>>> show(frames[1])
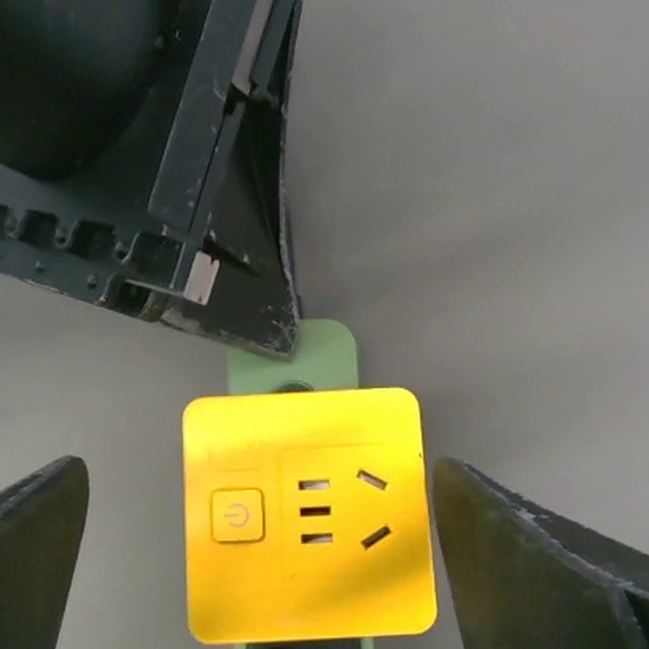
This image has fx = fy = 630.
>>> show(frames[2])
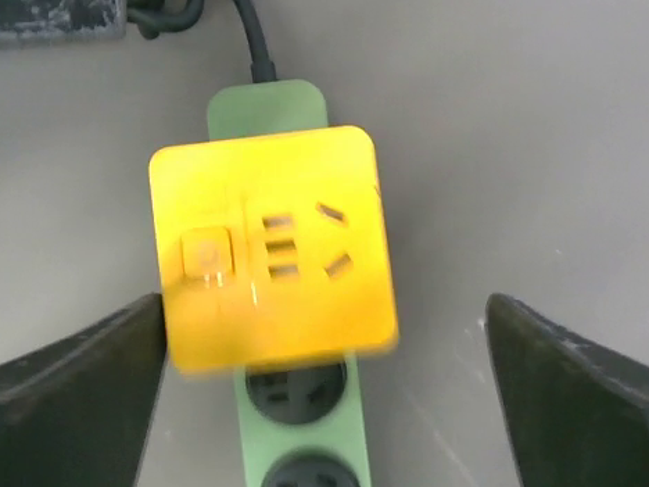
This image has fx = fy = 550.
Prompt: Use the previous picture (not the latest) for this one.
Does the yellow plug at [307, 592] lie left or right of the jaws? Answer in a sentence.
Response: I'd say right.

